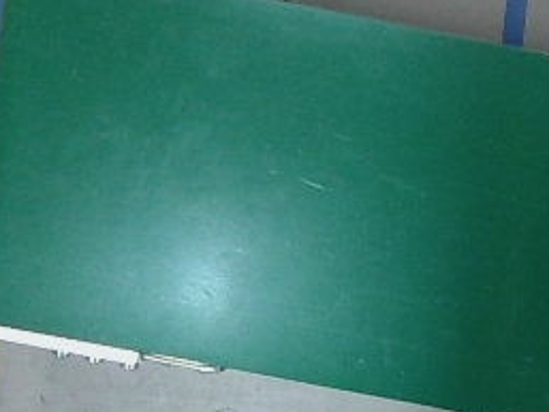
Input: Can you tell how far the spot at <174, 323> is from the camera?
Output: About 41.8 cm from the camera.
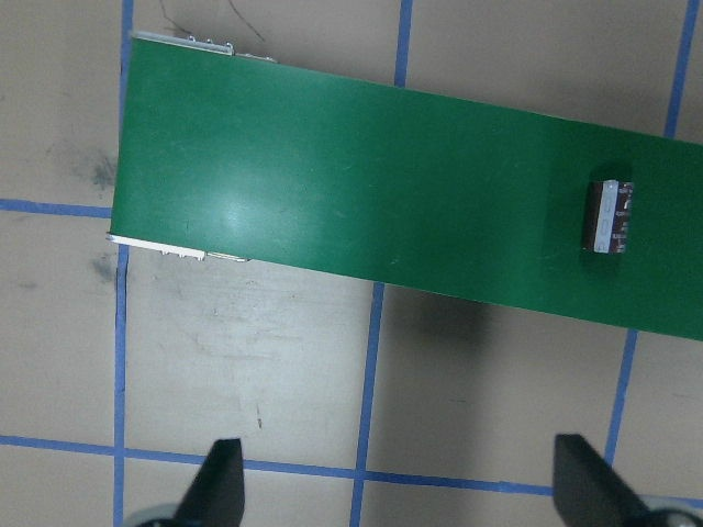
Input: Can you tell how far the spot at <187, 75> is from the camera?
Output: About 38.4 cm from the camera.
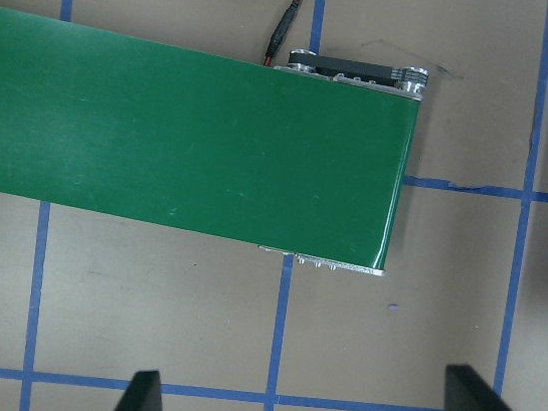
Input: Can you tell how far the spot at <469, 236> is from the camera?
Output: About 48.4 cm from the camera.
